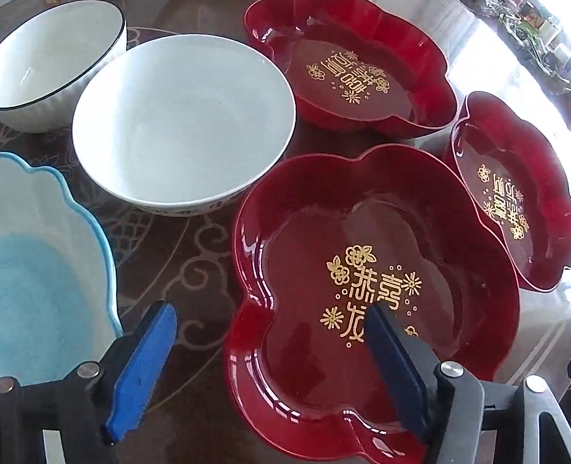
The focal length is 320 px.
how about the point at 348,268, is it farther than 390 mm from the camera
No
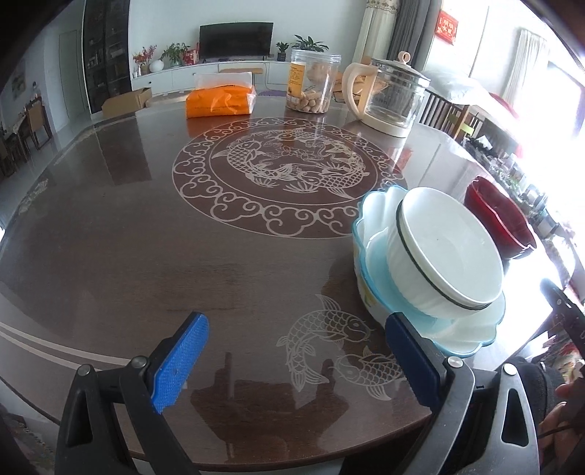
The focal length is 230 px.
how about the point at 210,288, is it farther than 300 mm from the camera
No
